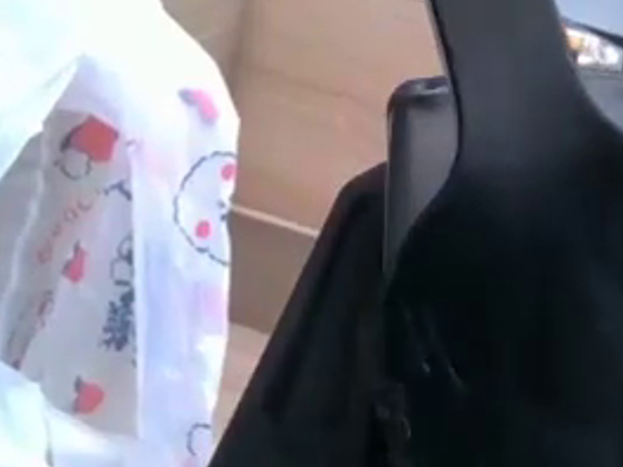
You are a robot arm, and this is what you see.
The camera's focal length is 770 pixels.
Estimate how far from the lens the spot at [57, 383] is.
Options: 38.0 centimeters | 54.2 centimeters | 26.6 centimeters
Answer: 54.2 centimeters
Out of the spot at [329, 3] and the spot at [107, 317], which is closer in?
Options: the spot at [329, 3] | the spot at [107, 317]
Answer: the spot at [107, 317]
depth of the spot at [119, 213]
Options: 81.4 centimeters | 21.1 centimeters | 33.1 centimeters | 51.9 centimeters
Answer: 51.9 centimeters
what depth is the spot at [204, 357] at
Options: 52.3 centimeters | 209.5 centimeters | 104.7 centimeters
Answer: 52.3 centimeters
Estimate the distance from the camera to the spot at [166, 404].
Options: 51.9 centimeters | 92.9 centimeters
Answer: 51.9 centimeters
